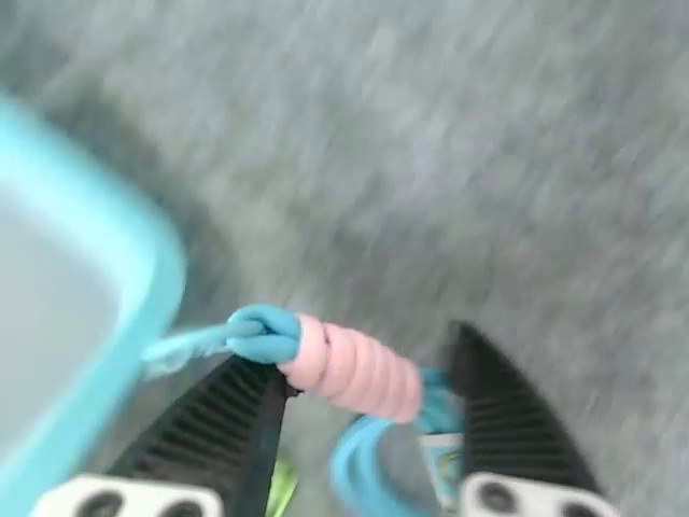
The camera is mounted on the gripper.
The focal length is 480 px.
Checking: how far is the spot at (477,187) from my camera right now?
A. 253 mm
B. 69 mm
C. 133 mm
D. 484 mm
C. 133 mm
I'm wondering how far the spot at (523,417) is from the spot at (67,397).
A. 63 mm
B. 236 mm
C. 122 mm
D. 455 mm
C. 122 mm
For this image, determine the depth of the spot at (67,397).
A. 138 mm
B. 55 mm
C. 34 mm
D. 87 mm
A. 138 mm
Say how far the spot at (368,427) is from the spot at (477,187).
A. 210 mm
B. 78 mm
C. 128 mm
D. 346 mm
B. 78 mm
For this image, determine the depth of the spot at (368,427).
A. 31 mm
B. 147 mm
C. 67 mm
B. 147 mm
Does the camera see the spot at (364,292) from a shorter distance than the spot at (523,417)?
A. Yes
B. No
B. No
